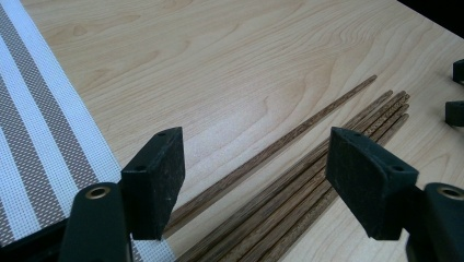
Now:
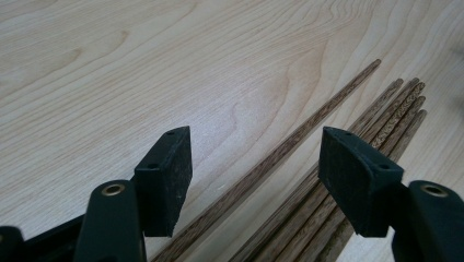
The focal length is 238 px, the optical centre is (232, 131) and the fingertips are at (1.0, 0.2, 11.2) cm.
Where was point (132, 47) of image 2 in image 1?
[193, 52]
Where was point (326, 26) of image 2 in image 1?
[336, 48]
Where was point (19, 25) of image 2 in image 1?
[116, 32]
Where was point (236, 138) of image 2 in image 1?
[268, 119]
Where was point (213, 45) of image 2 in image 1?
[251, 55]
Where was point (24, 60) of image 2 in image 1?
[122, 56]
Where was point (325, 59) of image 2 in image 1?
[334, 72]
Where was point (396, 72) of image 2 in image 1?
[389, 85]
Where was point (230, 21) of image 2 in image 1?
[263, 39]
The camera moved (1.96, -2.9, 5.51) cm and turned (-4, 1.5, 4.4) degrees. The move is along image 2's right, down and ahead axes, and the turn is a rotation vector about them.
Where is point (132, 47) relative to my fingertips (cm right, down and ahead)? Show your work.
In image 1: (193, 52)
Lens distortion: small
Corrected for the turn = (193, 52) rotated by (4, -1.5, -4.4) degrees = (179, 36)
Parallax in x = 179 - 132 = 47 px
Pixels from centre = 179 - 232 = -53 px
Depth = (focal length × move right - pixels from centre × move ahead) / parallax = (238 × 1.96 - (-53) × 5.51) / 47 = (466.48 - (-292.03)) / 47 = 758.51 / 47 = 16.1 cm
Right of the camera = (x - centre x) × depth / focal length = (132 - 232) × 16.1 / 238 = -6.8 cm
Down from the camera = (y - centre y) × depth / focal length = (47 - 131) × 16.1 / 238 = -5.7 cm
Offset = (right, down, depth) - fingertips = (-6.8, -5.7, 16.1) - (1.0, 0.2, 11.2) = (-7.8, -5.9, 4.9) cm
Would the fingertips close on that exact spot? no
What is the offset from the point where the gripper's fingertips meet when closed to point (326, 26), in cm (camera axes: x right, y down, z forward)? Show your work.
In image 1: (336, 48)
Lens distortion: small
Corrected for the turn = (336, 48) rotated by (4, -1.5, -4.4) degrees = (324, 22)
Parallax in y = 22 - 26 = -4 px, too small to triangulate
Estimated depth ≈ 20.4 cm
Right of the camera ≈ 8.2 cm
Down from the camera ≈ -9.1 cm
Offset = (right, down, depth) - fingertips = (8.2, -9.1, 20.4) - (1.0, 0.2, 11.2) = (7.2, -9.3, 9.2) cm
Would the fingertips close on that exact spot? no
